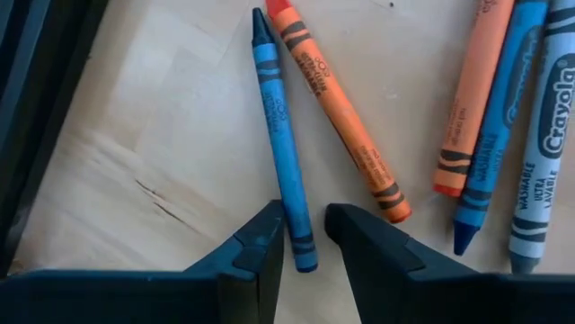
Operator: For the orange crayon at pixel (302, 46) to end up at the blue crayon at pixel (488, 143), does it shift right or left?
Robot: right
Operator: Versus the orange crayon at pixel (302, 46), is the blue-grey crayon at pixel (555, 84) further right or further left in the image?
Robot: right
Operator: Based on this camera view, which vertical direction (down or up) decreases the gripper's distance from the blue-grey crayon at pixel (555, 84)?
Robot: up
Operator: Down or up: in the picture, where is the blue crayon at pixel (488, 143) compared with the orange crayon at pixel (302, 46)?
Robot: down
